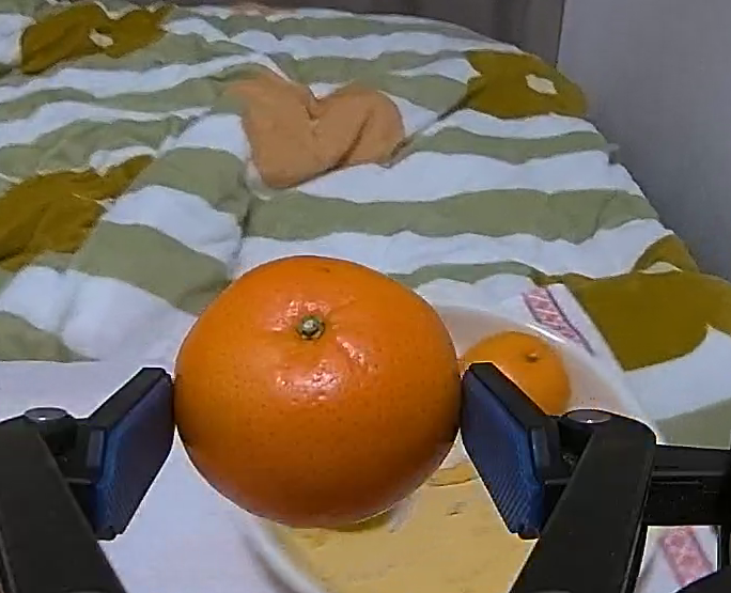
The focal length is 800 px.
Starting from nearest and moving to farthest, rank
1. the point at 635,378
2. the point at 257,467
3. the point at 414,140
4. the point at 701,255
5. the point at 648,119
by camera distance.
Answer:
the point at 257,467 < the point at 635,378 < the point at 414,140 < the point at 701,255 < the point at 648,119

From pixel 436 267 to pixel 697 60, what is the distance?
547 mm

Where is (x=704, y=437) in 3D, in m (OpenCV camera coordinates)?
(0.257, 0.112, 0.564)

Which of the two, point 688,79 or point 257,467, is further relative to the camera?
point 688,79

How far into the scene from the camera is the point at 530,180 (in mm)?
917

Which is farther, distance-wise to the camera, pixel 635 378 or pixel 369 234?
pixel 369 234

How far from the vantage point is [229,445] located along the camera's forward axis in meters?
0.140

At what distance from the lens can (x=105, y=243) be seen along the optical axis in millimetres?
681

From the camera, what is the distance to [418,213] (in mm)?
871

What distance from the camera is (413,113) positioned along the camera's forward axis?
3.284ft

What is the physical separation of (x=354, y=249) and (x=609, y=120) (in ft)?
2.151

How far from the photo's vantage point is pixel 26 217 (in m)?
0.739

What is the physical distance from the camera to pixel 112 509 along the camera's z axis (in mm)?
108

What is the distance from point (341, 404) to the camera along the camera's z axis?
137 millimetres

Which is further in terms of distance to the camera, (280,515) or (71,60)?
(71,60)

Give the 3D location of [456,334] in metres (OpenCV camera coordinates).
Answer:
(0.048, 0.021, 0.423)

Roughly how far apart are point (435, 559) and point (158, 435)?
23.2 centimetres

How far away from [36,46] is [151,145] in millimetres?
335

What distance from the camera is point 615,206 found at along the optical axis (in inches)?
34.96

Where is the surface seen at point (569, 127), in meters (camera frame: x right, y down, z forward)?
(0.272, -0.219, 1.021)

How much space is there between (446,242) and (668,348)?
0.975ft

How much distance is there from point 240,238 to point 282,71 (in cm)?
36.3

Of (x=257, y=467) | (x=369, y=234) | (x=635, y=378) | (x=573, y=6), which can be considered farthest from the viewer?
(x=573, y=6)
